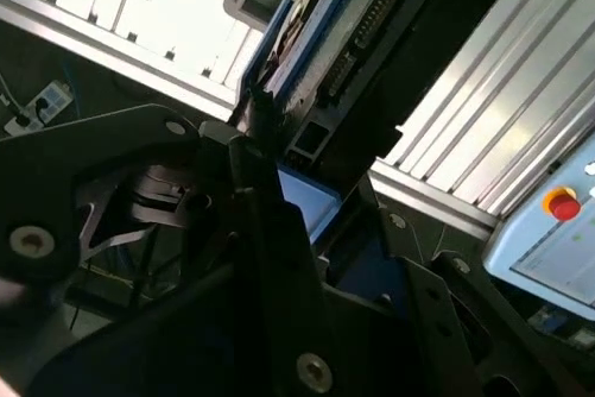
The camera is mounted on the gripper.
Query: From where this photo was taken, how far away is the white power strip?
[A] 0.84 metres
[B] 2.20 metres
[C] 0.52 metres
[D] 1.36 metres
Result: D
